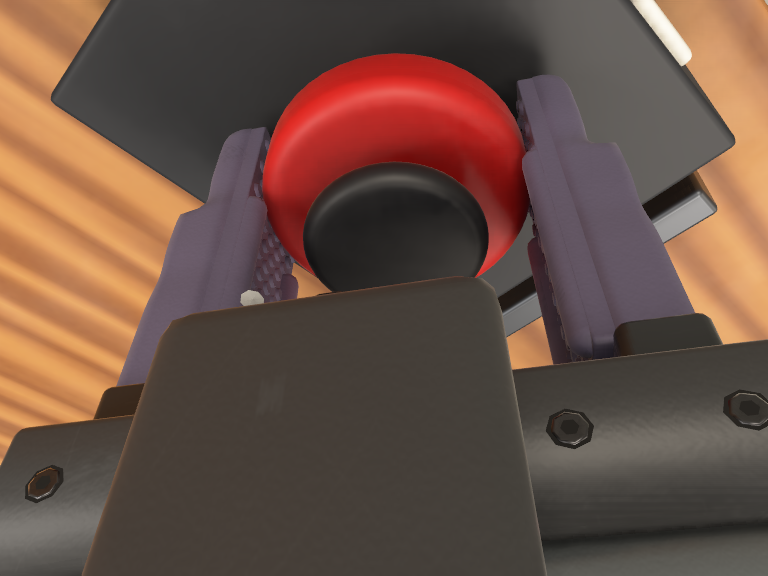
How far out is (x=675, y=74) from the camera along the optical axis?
0.485ft

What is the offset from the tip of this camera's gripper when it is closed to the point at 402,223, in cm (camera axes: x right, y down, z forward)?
(0.0, 2.0, -3.6)

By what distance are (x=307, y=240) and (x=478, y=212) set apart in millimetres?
33

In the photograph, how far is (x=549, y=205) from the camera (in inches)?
4.33

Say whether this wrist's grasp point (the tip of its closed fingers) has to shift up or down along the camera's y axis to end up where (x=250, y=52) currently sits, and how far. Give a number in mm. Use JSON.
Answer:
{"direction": "up", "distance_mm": 21}

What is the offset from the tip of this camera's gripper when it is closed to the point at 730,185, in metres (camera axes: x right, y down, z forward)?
(0.118, -0.004, 0.073)

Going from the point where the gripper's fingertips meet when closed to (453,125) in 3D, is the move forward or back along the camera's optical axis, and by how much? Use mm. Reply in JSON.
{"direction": "back", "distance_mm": 36}

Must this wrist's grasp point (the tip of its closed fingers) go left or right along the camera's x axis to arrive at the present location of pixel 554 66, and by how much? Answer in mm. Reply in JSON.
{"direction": "right", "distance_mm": 35}

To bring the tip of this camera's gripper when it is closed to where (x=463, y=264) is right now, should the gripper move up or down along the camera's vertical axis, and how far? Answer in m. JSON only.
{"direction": "down", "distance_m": 0.027}

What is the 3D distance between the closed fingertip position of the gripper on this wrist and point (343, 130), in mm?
36

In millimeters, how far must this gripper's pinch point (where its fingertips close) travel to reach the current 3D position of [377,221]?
41

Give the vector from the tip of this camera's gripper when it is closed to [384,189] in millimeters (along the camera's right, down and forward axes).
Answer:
(-3, 15, -41)

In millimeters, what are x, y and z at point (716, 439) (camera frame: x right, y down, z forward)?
(33, 15, 64)

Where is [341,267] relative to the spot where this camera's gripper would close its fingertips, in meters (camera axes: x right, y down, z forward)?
(-0.012, 0.028, -0.028)

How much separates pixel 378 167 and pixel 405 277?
2.5cm

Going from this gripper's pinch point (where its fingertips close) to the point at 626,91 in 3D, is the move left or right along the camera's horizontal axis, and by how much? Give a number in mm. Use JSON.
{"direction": "right", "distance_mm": 53}

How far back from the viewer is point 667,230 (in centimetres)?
19.8

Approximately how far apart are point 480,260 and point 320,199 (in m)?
0.03

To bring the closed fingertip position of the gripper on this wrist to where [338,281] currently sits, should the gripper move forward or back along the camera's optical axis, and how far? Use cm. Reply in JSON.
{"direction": "back", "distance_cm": 2.5}

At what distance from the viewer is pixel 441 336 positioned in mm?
52
